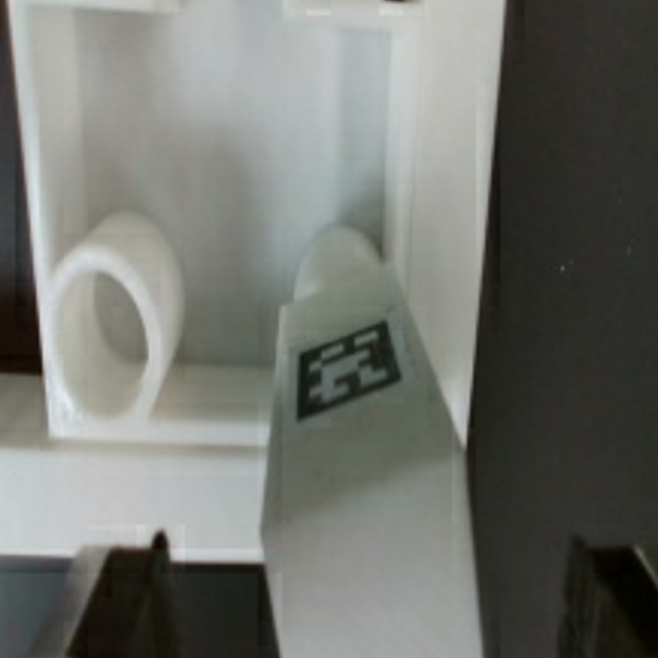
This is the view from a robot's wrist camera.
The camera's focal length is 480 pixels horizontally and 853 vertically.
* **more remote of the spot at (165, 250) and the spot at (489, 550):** the spot at (489, 550)
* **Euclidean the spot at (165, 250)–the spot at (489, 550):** 138 mm
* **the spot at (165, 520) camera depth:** 148 mm
